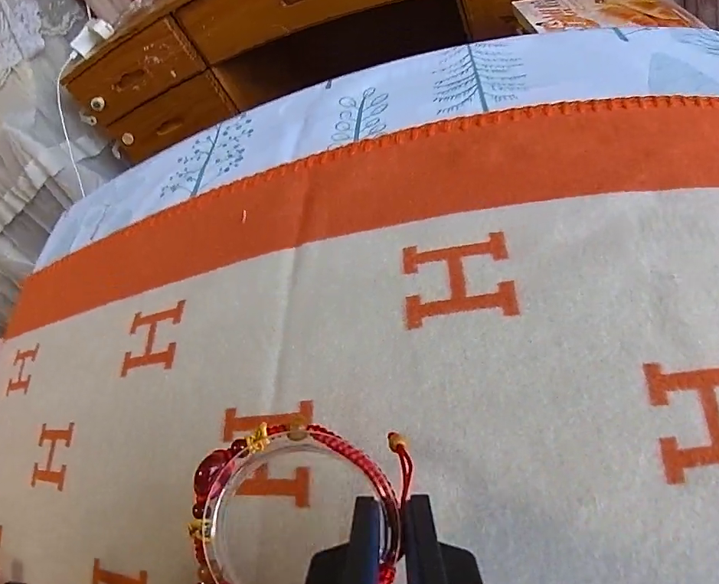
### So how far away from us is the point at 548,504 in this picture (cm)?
13.0

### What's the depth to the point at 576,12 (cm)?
49.7

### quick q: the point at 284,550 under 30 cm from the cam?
yes

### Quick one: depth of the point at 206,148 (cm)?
36.7

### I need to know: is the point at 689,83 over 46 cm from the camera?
no

